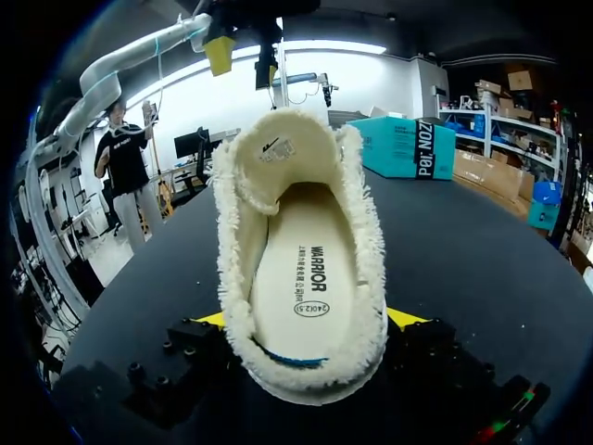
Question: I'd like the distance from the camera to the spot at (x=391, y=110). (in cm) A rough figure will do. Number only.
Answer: 280

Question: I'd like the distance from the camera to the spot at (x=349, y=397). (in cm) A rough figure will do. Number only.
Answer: 7

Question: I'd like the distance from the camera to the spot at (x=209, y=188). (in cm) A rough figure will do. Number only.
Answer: 44

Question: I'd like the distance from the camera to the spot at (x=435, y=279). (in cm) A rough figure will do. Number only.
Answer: 14

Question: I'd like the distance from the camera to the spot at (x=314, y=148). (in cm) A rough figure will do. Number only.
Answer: 12

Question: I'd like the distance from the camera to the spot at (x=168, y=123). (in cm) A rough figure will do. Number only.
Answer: 242

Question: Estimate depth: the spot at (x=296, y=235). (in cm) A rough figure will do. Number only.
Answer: 13

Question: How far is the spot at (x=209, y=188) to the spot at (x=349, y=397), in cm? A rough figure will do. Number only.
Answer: 50

